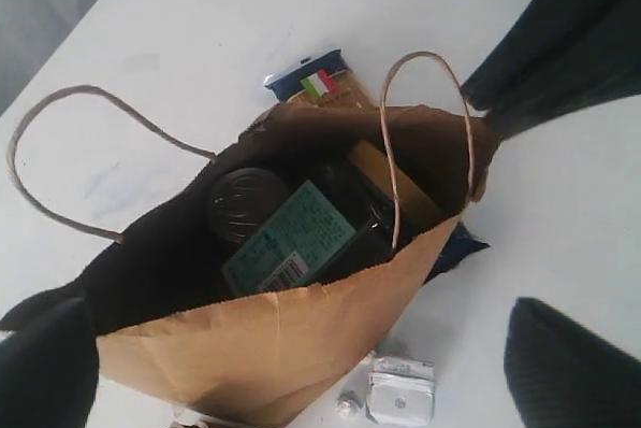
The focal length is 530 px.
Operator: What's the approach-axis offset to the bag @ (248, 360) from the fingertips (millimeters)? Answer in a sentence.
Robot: The approach-axis offset between the TCP and the bag @ (248, 360) is 169 millimeters.
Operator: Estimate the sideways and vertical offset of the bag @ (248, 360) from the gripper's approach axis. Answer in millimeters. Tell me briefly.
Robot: It's 31 millimeters to the left and 139 millimeters down.
